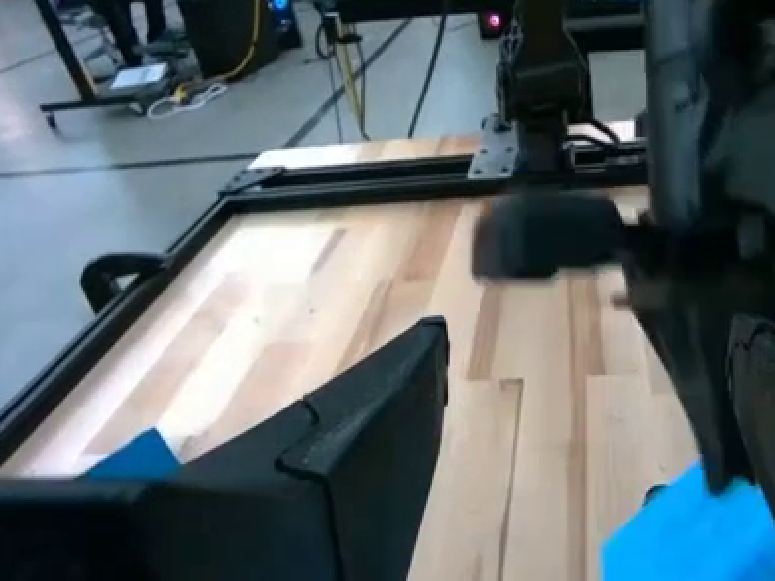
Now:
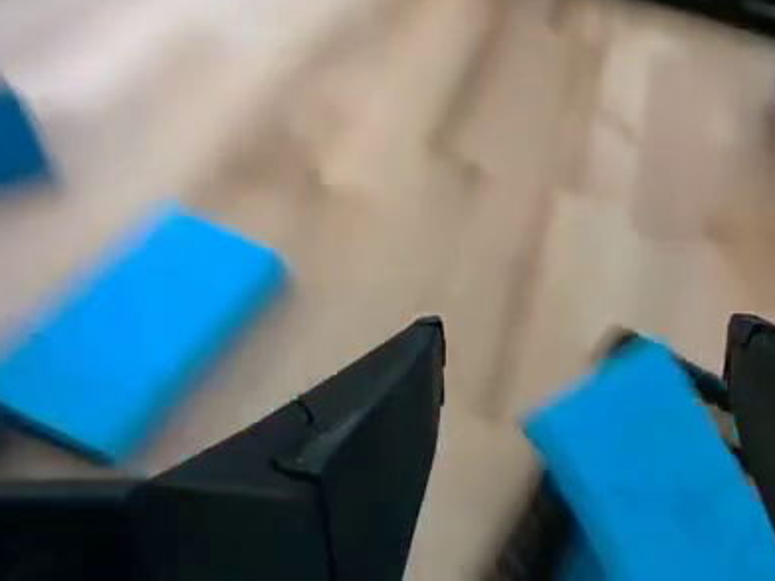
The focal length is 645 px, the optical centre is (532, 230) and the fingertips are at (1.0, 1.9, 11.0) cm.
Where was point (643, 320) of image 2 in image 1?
[679, 458]
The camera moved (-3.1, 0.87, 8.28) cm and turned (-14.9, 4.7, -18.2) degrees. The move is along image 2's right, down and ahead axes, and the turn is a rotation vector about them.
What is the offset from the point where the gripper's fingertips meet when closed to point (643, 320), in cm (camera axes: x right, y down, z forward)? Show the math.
In image 1: (679, 458)
Lens distortion: small
Corrected for the turn = (679, 458) rotated by (14.9, -4.7, 18.2) degrees = (570, 306)
Shift in x = 570 - 643 = -73 px
Pixels from centre = 570 - 532 = 38 px
Depth = (focal length × move right - pixels from centre × move ahead) / shift = (645 × (-3.1) - 38 × 8.28) / (-73) = (-1999.5 - 314.64) / (-73) = -2314.14 / (-73) = 31.7 cm
Right of the camera = (x - centre x) × depth / focal length = (643 - 532) × 31.7 / 645 = 5.5 cm
Down from the camera = (y - centre y) × depth / focal length = (320 - 230) × 31.7 / 645 = 4.4 cm
From the fingertips = (right, down, depth) - fingertips = (5.5, 4.4, 31.7) - (1.0, 1.9, 11.0) = (4.5, 2.5, 20.7) cm
Is that point where the fingertips would close? no
